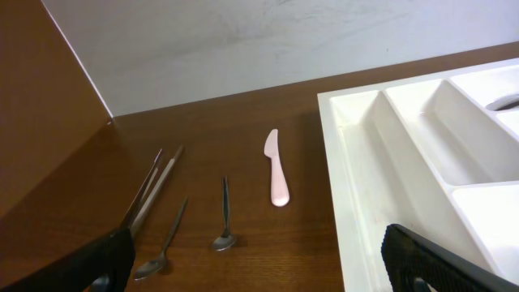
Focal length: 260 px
**If the image is given a quarter turn counterclockwise, would the pale plastic knife at pixel (280, 195) end up below or above the spoon at pixel (156, 264)?**
above

**Swiping the spoon at pixel (156, 264) away from the gripper: right or left, from the camera's view?**
left

**Calling sorted(objects, key=lambda o: o.y) on pixel coordinates with y pointing down, which is first, the pale plastic knife at pixel (280, 195) or the spoon at pixel (156, 264)?**
the pale plastic knife

**Discarding the one that sits lower in the picture, which of the spoon at pixel (156, 264) or the pale plastic knife at pixel (280, 195) is kept?**
the pale plastic knife

